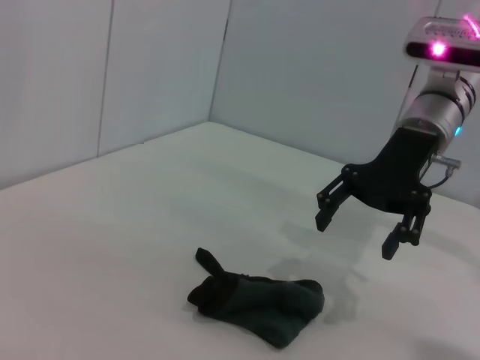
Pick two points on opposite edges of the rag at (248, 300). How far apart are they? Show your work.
Physical span ≈ 11.5 cm
Endpoints: (197, 286), (312, 319)
Span in the image = √((312 − 197)² + (319 − 286)²) = 120 px
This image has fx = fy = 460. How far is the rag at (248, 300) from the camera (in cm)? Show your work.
Distance from the camera = focal length × physical span / span in the image = 460 × 11.5 / 120 = 44.1 cm
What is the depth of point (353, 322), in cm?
47.1
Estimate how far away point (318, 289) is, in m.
0.46
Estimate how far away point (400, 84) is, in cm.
86.5
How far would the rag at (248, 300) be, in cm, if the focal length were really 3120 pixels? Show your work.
Distance from the camera = focal length × physical span / span in the image = 3120 × 11.5 / 120 = 299.0 cm
